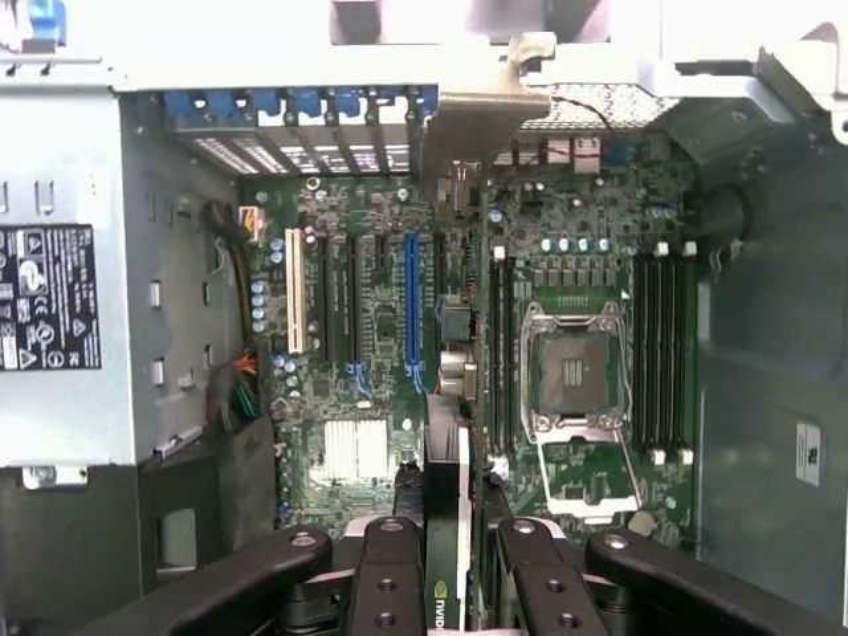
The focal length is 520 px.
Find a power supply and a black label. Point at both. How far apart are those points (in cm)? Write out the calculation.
Power supply: pixel (74, 415), depth ≈ 23.0 cm
Black label: pixel (49, 296), depth ≈ 22.7 cm
Gap in the image plane ≈ 5.4 cm
Depth gap = 23.0 − 22.7 = 0.3 cm
Straight-line distance = √(gap in the image plane² + depth gap²) = √(5.4² + 0.3²) = 5.4 cm
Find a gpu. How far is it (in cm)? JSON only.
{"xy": [448, 521], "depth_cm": 12.7}
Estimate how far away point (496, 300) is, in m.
0.374
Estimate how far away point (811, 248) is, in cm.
25.9
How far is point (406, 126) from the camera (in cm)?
26.8
